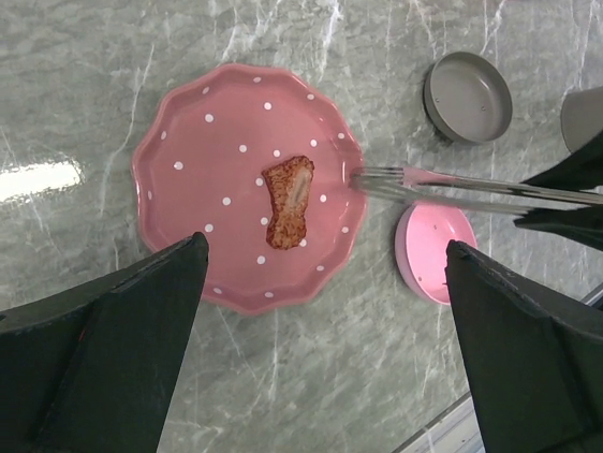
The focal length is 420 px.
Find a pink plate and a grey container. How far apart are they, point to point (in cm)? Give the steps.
Pink plate: pixel (241, 119), depth: about 34.0 cm
Grey container: pixel (468, 103), depth: about 49.6 cm
Gap in the image plane: about 23.5 cm
Depth gap = 49.6 - 34.0 = 15.6 cm
Straight-line distance = sqrt(gap in the image plane^2 + depth gap^2) = sqrt(23.5^2 + 15.6^2) = 28.2 cm
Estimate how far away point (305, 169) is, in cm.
35.9
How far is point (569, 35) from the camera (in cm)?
65.6
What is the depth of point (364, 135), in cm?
42.0
